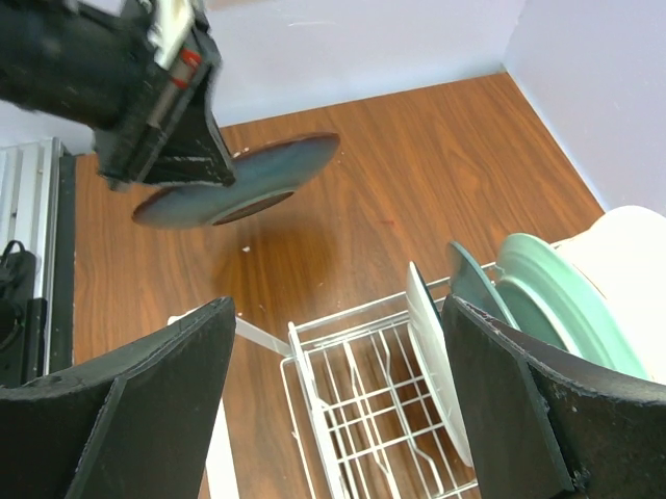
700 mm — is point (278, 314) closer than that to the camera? yes
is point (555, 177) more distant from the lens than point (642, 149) yes
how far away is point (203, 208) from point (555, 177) roughly 494 mm
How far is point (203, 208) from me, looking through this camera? roughly 341 mm
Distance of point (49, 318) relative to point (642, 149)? roughly 746 mm
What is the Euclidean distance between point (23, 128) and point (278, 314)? roughly 471 mm
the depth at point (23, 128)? roughly 584 mm
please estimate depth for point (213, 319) roughly 123 mm
